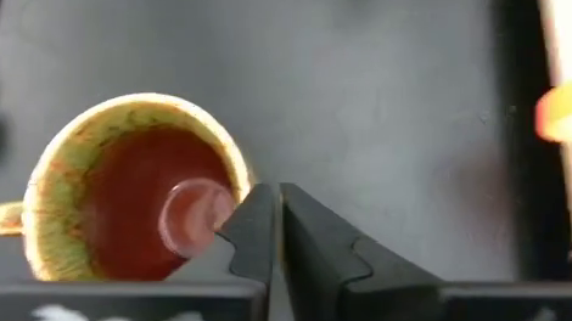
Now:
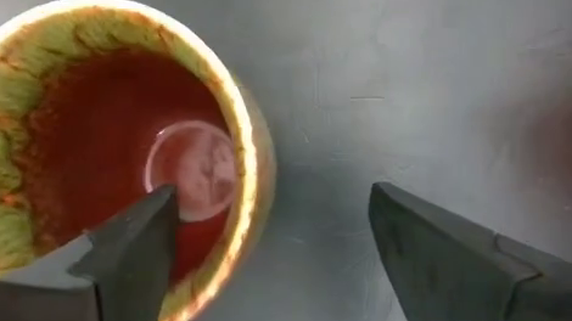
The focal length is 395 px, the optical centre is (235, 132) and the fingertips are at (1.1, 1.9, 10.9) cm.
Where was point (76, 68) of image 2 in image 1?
[123, 139]
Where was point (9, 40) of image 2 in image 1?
[86, 121]
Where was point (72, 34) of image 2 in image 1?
[127, 117]
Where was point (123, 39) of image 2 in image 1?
[160, 120]
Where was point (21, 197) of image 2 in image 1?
[80, 231]
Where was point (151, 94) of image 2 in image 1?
[171, 157]
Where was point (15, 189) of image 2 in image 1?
[76, 225]
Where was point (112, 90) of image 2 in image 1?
[144, 155]
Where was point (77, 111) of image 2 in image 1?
[119, 170]
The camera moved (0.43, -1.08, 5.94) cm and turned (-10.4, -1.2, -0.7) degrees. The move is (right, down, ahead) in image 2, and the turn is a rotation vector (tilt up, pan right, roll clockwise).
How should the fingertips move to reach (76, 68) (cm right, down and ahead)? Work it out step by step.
Match in image 1: (123, 139)
Lens distortion: small
Corrected for the turn = (123, 139) rotated by (10.4, 1.2, 0.7) degrees = (131, 66)
Disparity in x = 131 - 76 = 55 px
Pixels from centre = 131 - 235 = -104 px
Depth = (focal length · move right - pixels from centre · move ahead) / disparity = (395 · 0.43 - (-104) · 5.94) / 55 = (169.85 - (-617.76)) / 55 = 787.61 / 55 = 14.3 cm
Right of the camera = (x - centre x) · depth / focal length = (76 - 235) · 14.3 / 395 = -5.8 cm
Down from the camera = (y - centre y) · depth / focal length = (68 - 132) · 14.3 / 395 = -2.3 cm
From the fingertips = (right, down, depth) - fingertips = (-5.8, -2.3, 14.3) - (1.1, 1.9, 10.9) = (-6.9, -4.2, 3.4) cm
Between the fingers? no
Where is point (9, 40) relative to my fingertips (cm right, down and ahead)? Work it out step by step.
Match in image 1: (86, 121)
Lens distortion: small
Corrected for the turn = (86, 121) rotated by (10.4, 1.2, 0.7) degrees = (93, 47)
Disparity in x = 93 - 9 = 84 px
Pixels from centre = 93 - 235 = -142 px
Depth = (focal length · move right - pixels from centre · move ahead) / disparity = (395 · 0.43 - (-142) · 5.94) / 84 = (169.85 - (-843.48)) / 84 = 1013.33 / 84 = 12.1 cm
Right of the camera = (x - centre x) · depth / focal length = (9 - 235) · 12.1 / 395 = -6.9 cm
Down from the camera = (y - centre y) · depth / focal length = (40 - 132) · 12.1 / 395 = -2.8 cm
From the fingertips = (right, down, depth) - fingertips = (-6.9, -2.8, 12.1) - (1.1, 1.9, 10.9) = (-8.0, -4.7, 1.2) cm
Between the fingers? no
